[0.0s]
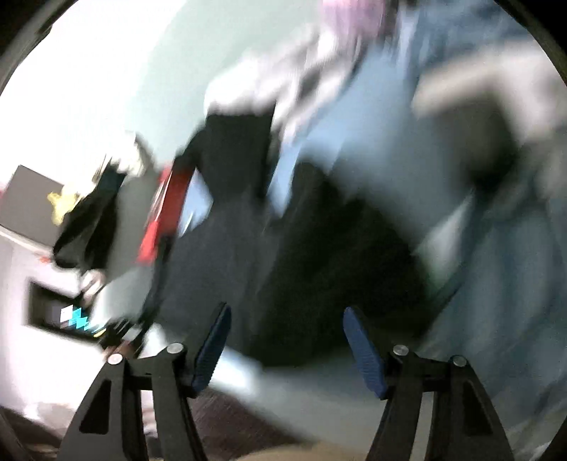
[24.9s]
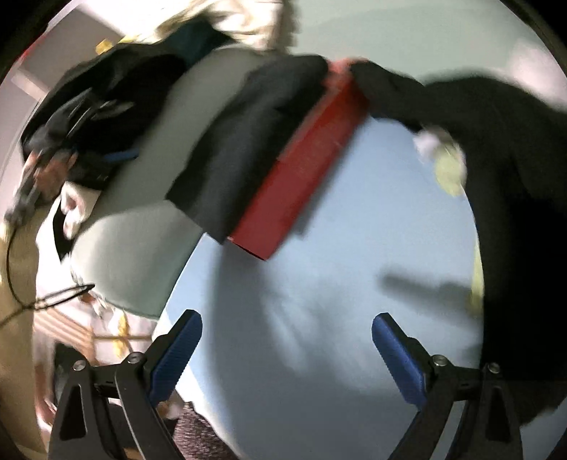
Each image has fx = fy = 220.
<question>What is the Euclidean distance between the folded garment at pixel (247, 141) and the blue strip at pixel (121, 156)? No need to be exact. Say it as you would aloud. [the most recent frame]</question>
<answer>eight inches</answer>
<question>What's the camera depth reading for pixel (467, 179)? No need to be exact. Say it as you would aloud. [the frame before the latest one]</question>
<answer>five inches</answer>
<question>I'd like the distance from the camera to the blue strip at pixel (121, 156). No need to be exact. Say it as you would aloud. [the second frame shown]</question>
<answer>eleven inches</answer>
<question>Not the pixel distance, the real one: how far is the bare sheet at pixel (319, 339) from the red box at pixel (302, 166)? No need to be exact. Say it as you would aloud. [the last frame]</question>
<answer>nine inches</answer>
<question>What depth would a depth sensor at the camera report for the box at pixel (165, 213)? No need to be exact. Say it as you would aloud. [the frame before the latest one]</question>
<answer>twenty-two inches</answer>
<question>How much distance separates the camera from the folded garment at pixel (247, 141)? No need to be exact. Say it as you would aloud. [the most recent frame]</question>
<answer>ten inches</answer>
